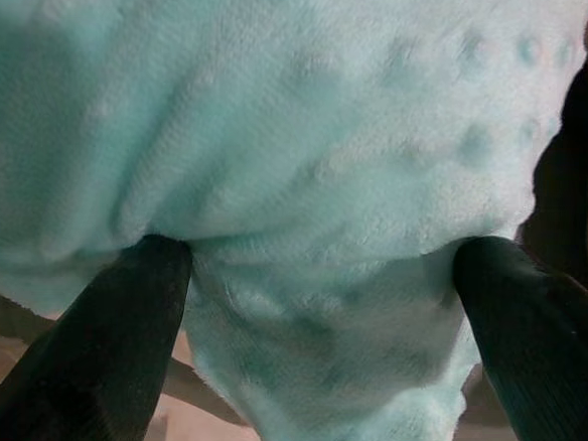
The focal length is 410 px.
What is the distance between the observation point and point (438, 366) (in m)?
0.104

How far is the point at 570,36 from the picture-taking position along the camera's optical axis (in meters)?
0.104

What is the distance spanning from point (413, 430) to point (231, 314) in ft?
0.190

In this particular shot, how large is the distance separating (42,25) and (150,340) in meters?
0.055

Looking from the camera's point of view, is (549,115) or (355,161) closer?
(355,161)

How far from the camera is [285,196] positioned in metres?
0.078

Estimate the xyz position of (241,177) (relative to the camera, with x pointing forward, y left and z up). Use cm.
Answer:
(7.6, 1.0, 0.8)

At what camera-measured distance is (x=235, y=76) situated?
0.068m

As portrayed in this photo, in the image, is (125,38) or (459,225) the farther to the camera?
(459,225)

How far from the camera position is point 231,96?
69 millimetres

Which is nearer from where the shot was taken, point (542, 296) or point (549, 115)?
point (542, 296)

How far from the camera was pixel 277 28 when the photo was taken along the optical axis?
65 mm

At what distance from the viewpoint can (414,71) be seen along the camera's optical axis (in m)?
0.076

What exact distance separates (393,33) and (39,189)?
0.237 feet

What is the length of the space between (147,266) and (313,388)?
2.10 inches

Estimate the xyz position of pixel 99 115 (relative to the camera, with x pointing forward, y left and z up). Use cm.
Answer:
(6.9, 3.3, 1.8)

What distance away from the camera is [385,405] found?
0.344 ft

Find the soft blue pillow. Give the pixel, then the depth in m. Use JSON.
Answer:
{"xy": [299, 139], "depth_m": 0.073}
